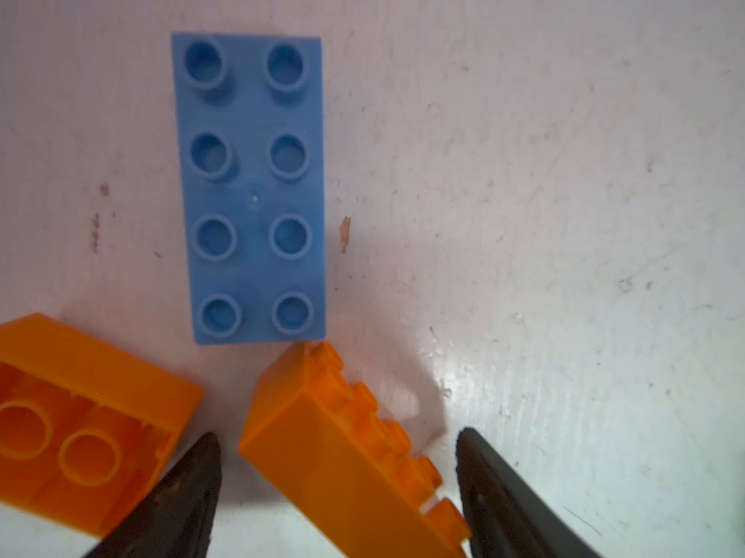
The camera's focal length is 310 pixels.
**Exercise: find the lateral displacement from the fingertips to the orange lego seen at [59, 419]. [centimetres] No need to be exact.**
It comes to 6 centimeters to the left.

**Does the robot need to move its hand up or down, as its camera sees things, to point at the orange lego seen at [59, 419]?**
Looks like up.

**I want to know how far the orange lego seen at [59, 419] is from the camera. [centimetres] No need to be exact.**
Somewhere near 7 centimeters.

